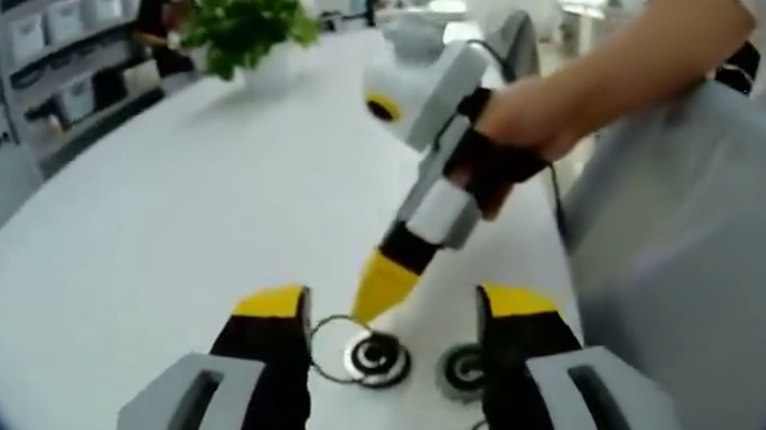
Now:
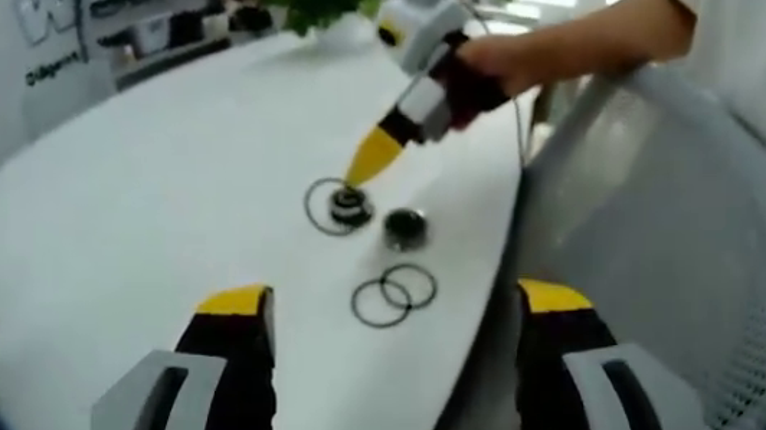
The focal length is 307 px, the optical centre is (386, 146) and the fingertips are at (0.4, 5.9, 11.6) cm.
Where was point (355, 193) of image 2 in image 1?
[383, 342]
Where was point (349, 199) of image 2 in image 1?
[377, 357]
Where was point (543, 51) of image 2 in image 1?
[586, 94]
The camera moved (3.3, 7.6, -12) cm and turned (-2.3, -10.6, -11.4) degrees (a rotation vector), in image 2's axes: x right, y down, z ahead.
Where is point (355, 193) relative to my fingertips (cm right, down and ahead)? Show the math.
In image 1: (383, 342)
Lens distortion: too large to triangulate
Estimated depth ≈ 29.7 cm
Right of the camera = (x − centre x) × depth / focal length = (355 − 386) × 29.7 / 307 = -3.0 cm
Down from the camera = (y − centre y) × depth / focal length = (193 − 146) × 29.7 / 307 = 4.5 cm
Offset = (right, down, depth) − fingertips = (-3.0, 4.5, 29.7) − (0.4, 5.9, 11.6) = (-3.4, -1.4, 18.1) cm
Between the fingers? no
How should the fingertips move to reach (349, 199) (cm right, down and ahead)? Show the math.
In image 1: (377, 357)
Lens distortion: too large to triangulate
Estimated depth ≈ 29.0 cm
Right of the camera = (x − centre x) × depth / focal length = (349 − 386) × 29.0 / 307 = -3.5 cm
Down from the camera = (y − centre y) × depth / focal length = (199 − 146) × 29.0 / 307 = 5.0 cm
Offset = (right, down, depth) − fingertips = (-3.5, 5.0, 29.0) − (0.4, 5.9, 11.6) = (-3.9, -0.9, 17.4) cm
Between the fingers? no
